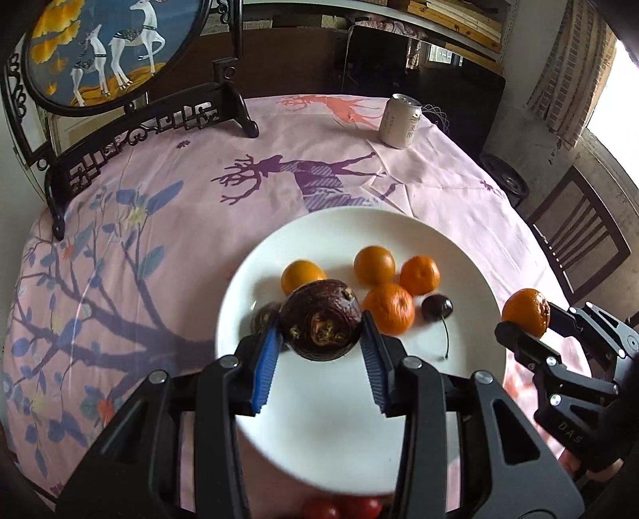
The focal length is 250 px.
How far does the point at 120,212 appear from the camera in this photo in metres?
0.24

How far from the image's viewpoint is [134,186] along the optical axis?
27.3 centimetres

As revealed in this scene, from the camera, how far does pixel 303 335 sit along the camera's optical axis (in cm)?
10.3

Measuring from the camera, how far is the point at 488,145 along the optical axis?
1.18 metres

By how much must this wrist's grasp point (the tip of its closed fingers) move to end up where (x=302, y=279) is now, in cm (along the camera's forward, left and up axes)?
(5.7, 1.3, 1.5)

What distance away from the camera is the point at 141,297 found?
19.4 centimetres

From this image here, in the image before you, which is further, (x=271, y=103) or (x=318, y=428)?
(x=271, y=103)

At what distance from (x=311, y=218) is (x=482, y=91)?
140.6 centimetres

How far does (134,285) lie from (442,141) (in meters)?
0.57

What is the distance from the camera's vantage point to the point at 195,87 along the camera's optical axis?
29.5cm

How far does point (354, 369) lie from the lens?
0.18m

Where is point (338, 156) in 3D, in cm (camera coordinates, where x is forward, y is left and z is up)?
(34.9, -2.8, 14.6)

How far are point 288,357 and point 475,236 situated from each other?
11.08 inches

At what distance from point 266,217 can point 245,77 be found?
89.9 centimetres

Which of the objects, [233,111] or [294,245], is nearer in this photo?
[294,245]

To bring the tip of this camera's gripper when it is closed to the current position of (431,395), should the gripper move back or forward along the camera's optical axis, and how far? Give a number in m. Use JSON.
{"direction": "back", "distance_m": 0.074}

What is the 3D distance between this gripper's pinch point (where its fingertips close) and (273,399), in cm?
8.5

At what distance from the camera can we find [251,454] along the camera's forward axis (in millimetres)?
136

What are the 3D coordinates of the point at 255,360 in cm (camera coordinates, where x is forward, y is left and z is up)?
(7.7, 2.2, -3.7)

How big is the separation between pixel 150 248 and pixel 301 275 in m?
0.18

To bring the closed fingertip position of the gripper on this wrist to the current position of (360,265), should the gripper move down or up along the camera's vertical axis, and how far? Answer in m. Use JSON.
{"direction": "up", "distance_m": 0.024}

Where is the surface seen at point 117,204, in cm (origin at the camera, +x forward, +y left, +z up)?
(25.3, 28.4, 6.9)

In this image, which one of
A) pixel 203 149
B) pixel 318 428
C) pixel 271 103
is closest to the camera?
pixel 318 428

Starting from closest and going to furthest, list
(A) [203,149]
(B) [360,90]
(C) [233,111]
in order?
1. (A) [203,149]
2. (C) [233,111]
3. (B) [360,90]

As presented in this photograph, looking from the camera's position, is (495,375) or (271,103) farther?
(271,103)

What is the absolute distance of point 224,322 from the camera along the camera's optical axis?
16.5cm

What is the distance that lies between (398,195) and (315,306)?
9.62 inches
